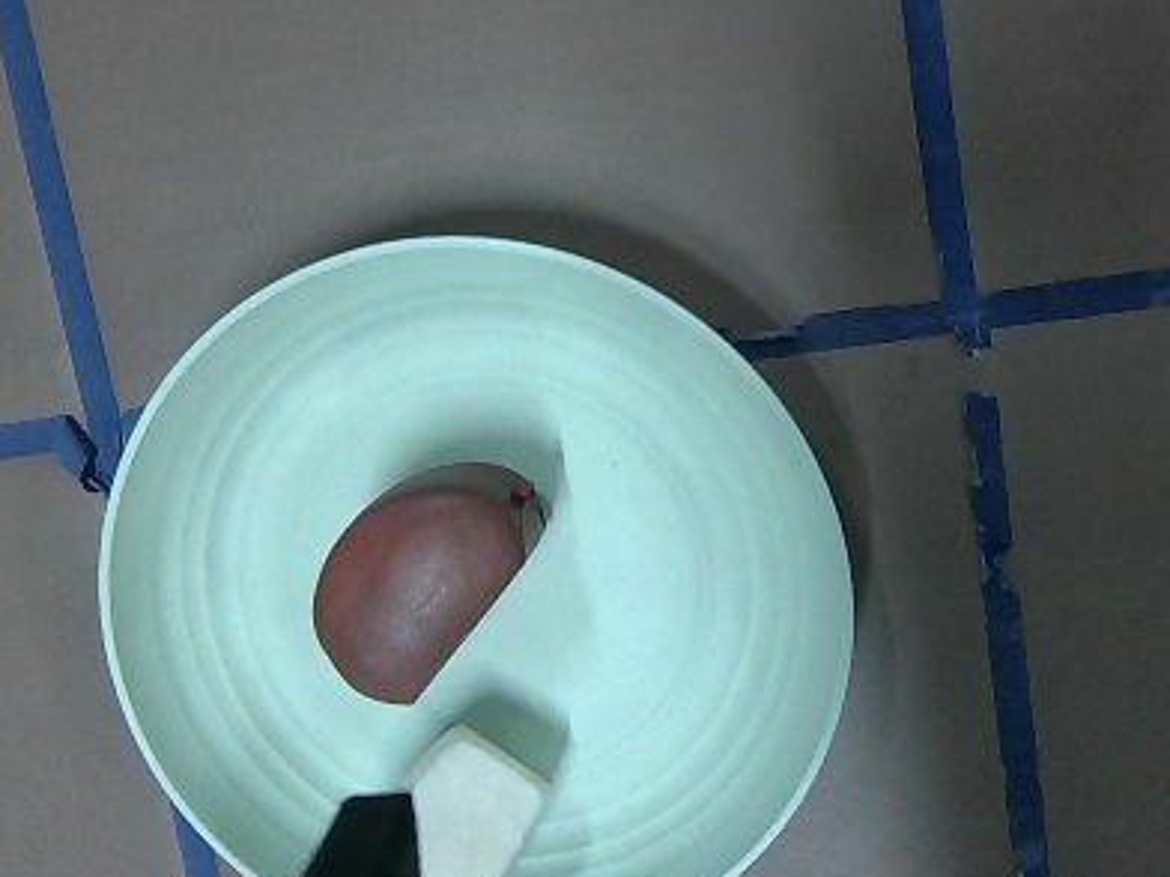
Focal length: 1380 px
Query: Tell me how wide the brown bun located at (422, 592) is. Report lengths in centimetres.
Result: 4.2 centimetres, roughly.
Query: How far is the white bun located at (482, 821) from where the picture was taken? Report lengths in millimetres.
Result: Maybe 386 millimetres.
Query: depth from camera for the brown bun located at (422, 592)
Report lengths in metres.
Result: Around 0.354 metres.
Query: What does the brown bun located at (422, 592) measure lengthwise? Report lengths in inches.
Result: It's 2.7 inches long.
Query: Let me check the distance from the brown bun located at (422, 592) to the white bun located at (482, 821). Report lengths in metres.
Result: Straight line: 0.077 metres.
